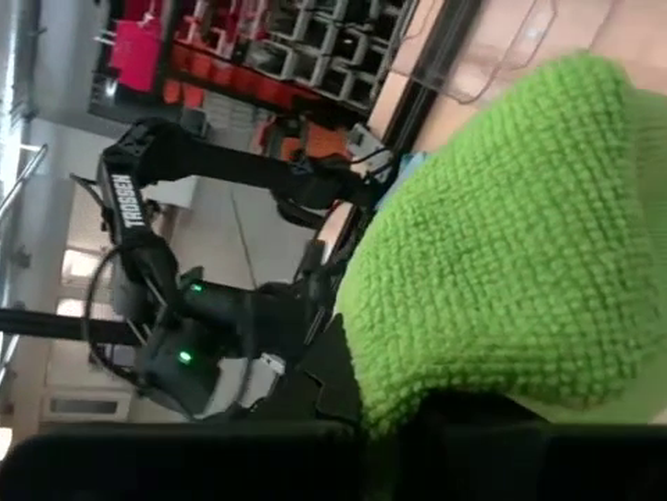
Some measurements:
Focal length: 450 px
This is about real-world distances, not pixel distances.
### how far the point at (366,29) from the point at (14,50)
350 centimeters

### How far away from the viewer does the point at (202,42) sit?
207 centimeters

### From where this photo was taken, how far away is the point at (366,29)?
216 centimeters

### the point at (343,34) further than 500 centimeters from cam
no

